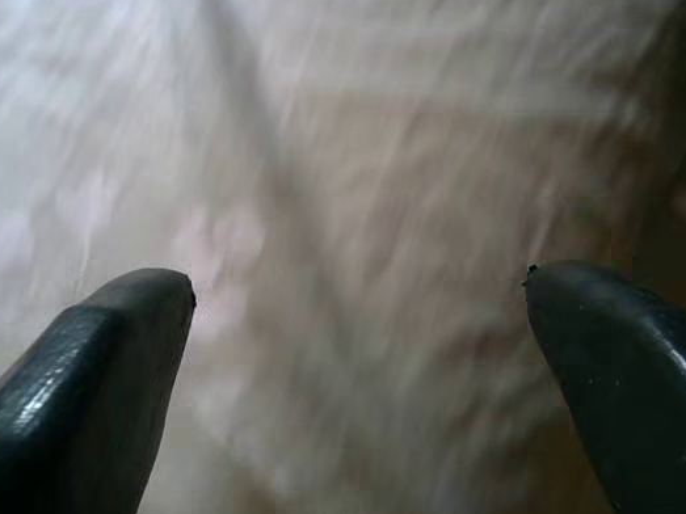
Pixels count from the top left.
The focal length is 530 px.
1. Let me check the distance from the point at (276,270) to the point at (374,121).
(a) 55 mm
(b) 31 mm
(a)
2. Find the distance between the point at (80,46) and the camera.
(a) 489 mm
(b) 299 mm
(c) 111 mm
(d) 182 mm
(d)
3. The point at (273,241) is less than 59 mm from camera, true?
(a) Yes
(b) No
(b)
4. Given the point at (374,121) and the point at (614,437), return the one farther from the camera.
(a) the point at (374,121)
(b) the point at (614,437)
(a)
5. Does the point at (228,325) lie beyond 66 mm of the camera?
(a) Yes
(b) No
(a)
